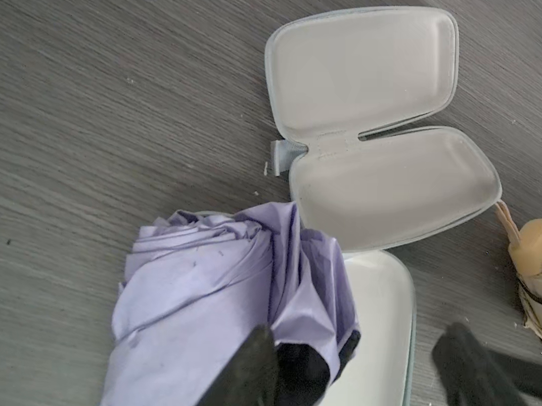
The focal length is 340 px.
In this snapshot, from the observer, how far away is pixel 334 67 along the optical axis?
244mm

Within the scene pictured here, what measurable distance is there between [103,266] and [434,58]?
27.6cm

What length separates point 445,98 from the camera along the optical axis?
0.273 meters

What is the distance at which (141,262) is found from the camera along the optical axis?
0.196 metres

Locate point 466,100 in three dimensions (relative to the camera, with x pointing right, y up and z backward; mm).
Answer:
(196, 96, -300)

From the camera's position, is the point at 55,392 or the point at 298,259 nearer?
the point at 298,259

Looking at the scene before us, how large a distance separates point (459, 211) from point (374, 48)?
0.135 metres

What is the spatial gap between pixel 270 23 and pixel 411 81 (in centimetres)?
12.5

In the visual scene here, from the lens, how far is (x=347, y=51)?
0.241 meters

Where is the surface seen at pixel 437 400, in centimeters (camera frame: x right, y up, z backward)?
(13.7, -15.1, -27.5)

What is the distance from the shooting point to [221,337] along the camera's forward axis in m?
0.190

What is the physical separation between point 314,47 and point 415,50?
3.57 inches

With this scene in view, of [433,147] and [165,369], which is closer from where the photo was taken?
[165,369]

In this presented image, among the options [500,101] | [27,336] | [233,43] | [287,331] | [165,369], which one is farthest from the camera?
[500,101]

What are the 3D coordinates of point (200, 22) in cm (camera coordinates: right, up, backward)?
(-4.9, 12.4, -25.1)

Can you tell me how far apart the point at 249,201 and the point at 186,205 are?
4.0 cm

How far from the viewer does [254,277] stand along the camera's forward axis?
0.668ft

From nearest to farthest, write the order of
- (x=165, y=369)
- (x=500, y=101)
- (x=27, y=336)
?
(x=165, y=369)
(x=27, y=336)
(x=500, y=101)

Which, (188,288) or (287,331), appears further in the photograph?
(188,288)

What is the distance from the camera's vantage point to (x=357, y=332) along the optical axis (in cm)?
16.9

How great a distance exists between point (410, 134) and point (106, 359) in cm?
24.6

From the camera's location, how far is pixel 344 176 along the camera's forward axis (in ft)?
0.826

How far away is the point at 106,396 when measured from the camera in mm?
190
